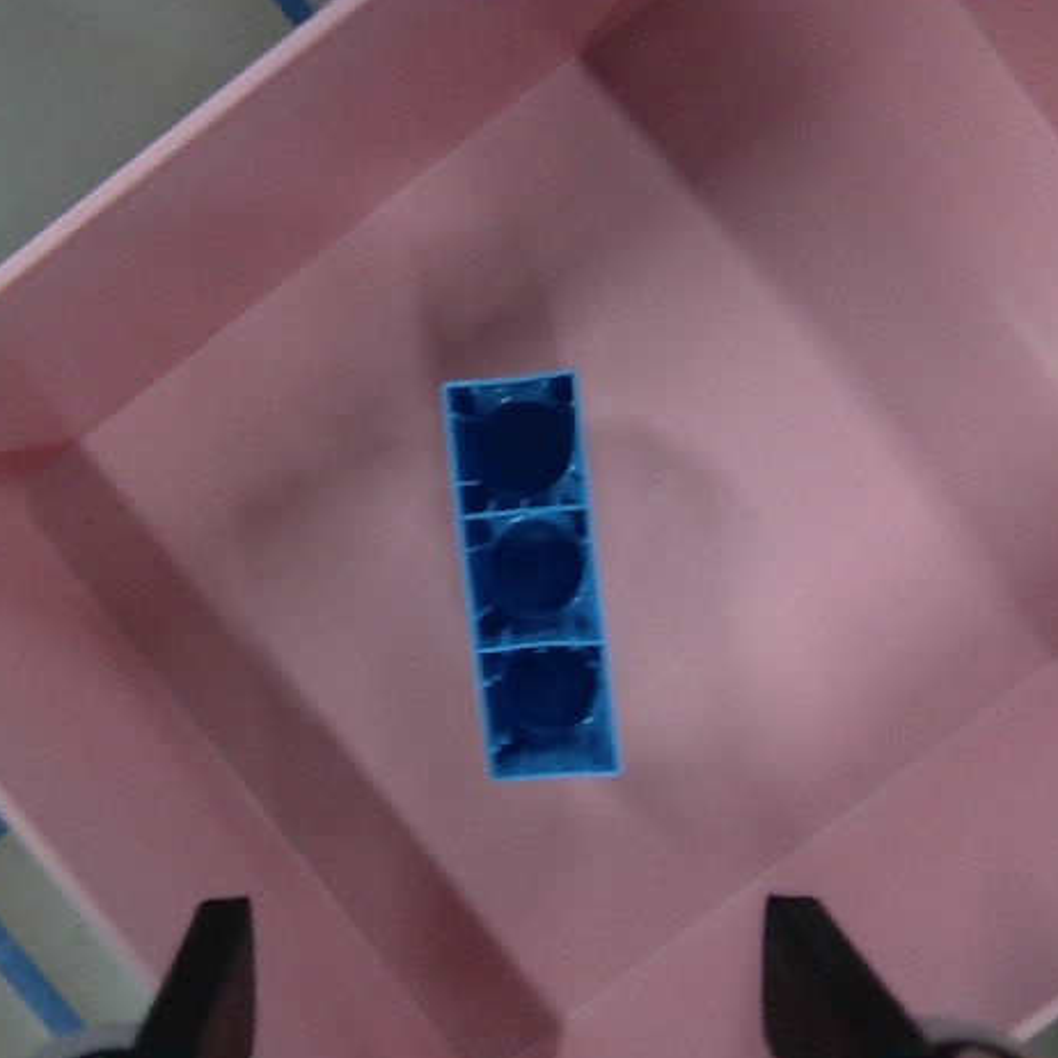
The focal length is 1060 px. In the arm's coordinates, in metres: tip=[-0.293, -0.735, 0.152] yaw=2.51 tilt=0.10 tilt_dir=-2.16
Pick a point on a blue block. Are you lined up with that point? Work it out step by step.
Blue block: pixel (516, 449)
Spot straight below the gripper: (484, 739)
Gap right in the picture ~ 0.008 m
Gap up in the picture ~ 0.080 m
Picture right, in the arm's axes = (cos(yaw), sin(yaw)) = (cos(2.51), sin(2.51)) = (-0.807, 0.590)
Picture up, in the arm's axes = (-sin(yaw), cos(yaw)) = (-0.590, -0.807)
Move = gap right * picture right + gap up * picture up = 0.008 * (-0.807, 0.590) + 0.080 * (-0.590, -0.807) = (-0.054, -0.060) m
New position = tip + move = (-0.293, -0.735) + (-0.054, -0.060) = (-0.347, -0.795) m
Length of the move = sqrt((-0.054)**2 + (-0.060)**2) = 0.081 m
Lined up (within 0.02 m)? 0.081 >= 0.02, so no
